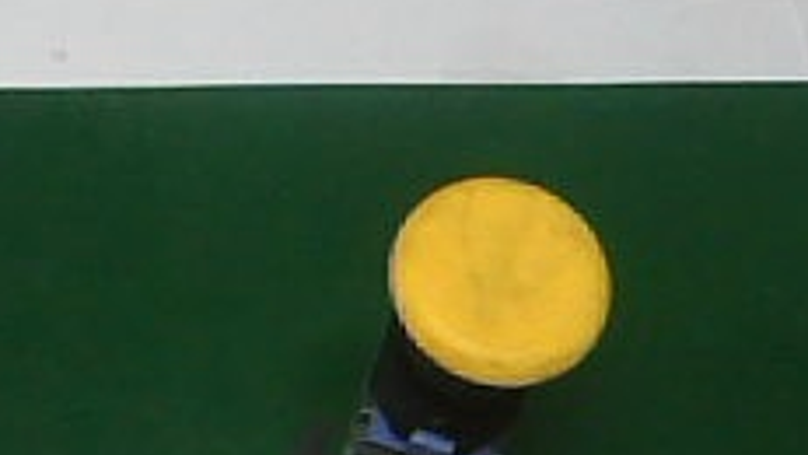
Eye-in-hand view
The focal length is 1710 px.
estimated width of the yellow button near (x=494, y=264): 4 cm
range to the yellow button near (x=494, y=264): 30 cm
